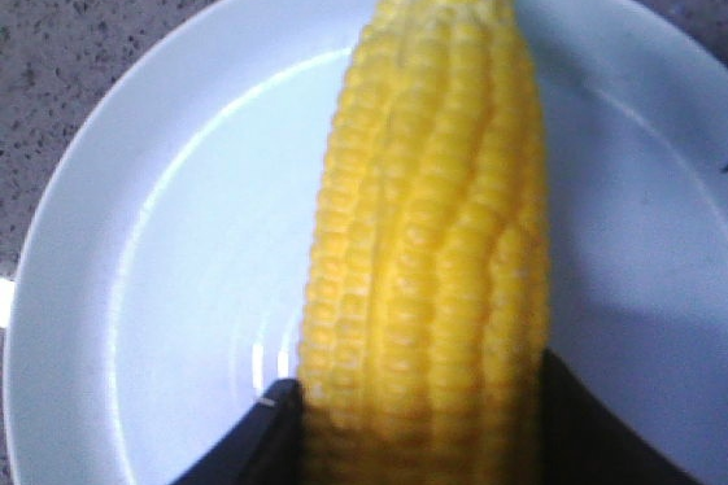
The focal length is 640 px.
**Question:** how far is the plate at x=162, y=272 away from the gripper tips
Round it. Tell me briefly.
**Answer:** That's about 8 cm.

**Question:** Tell me how far into the scene the corn at x=424, y=318 sits, measured from the camera. Round it. Tell me briefly.
**Answer:** The depth is 10 cm.

